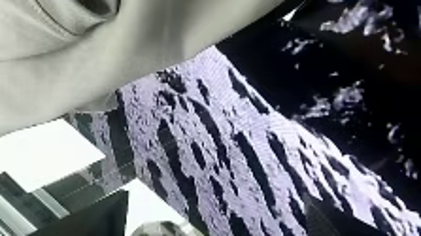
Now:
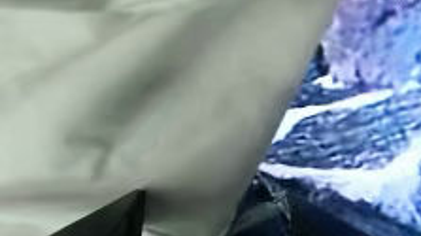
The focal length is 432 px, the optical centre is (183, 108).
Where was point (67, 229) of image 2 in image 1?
on the gripper
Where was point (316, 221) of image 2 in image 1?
on the gripper
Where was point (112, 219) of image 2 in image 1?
on the gripper
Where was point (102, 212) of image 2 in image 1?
on the gripper
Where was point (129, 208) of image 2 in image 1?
on the gripper
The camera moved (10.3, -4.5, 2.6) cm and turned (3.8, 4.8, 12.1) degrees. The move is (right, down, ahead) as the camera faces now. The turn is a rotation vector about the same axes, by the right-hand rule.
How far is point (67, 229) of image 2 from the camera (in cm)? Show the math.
Match in image 1: it moves with the camera, so can't triangulate
Depth: about 11.4 cm
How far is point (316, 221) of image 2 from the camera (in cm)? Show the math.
Match in image 1: it moves with the camera, so can't triangulate
Depth: about 14.0 cm
